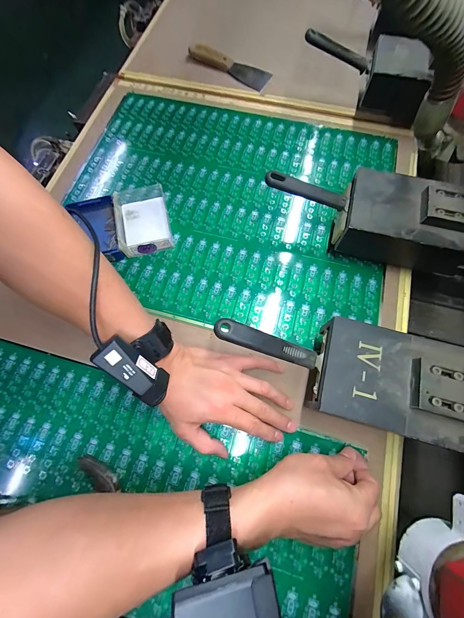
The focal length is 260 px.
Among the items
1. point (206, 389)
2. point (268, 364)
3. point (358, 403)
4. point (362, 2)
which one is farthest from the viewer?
point (362, 2)

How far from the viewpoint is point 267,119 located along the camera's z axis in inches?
20.06

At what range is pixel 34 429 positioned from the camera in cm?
33.2

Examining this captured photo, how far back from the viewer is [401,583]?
218 mm

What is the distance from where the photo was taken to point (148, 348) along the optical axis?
285 mm

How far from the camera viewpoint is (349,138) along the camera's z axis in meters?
0.48

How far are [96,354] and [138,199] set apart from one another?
1.052 ft

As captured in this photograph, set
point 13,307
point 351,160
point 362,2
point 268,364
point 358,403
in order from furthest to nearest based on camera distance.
point 362,2 → point 351,160 → point 13,307 → point 268,364 → point 358,403

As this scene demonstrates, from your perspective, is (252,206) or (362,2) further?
(362,2)

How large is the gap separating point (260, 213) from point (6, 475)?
0.51 m

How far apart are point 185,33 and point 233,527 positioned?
1.06 metres

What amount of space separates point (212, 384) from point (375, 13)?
864mm

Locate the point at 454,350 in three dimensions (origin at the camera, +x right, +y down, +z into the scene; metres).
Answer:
(0.238, 0.045, 0.273)

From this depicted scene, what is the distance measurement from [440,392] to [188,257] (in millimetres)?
357

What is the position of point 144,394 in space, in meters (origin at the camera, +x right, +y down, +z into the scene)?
(-0.085, 0.083, 0.247)

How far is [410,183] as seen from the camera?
34.1 centimetres

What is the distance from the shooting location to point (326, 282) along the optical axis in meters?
0.39

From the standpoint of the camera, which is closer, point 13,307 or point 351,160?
point 13,307

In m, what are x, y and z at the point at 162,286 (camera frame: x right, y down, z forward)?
(-0.107, -0.035, 0.396)

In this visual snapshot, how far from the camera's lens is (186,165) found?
18.76 inches

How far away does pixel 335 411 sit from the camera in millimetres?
258

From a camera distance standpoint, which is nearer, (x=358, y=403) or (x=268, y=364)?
(x=358, y=403)

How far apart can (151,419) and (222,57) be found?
73.6cm
